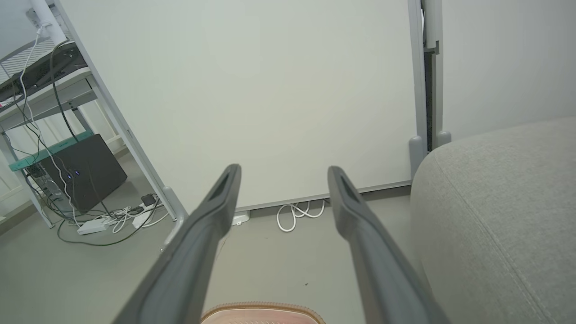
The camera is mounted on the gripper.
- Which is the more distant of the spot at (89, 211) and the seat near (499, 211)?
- the spot at (89, 211)
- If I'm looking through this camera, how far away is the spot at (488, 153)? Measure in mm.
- 344 millimetres
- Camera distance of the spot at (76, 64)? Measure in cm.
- 85.9 centimetres
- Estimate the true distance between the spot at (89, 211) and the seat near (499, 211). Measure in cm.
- 221.4 centimetres
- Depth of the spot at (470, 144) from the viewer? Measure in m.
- 0.391 metres
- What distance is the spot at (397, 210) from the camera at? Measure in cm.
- 76.9 centimetres
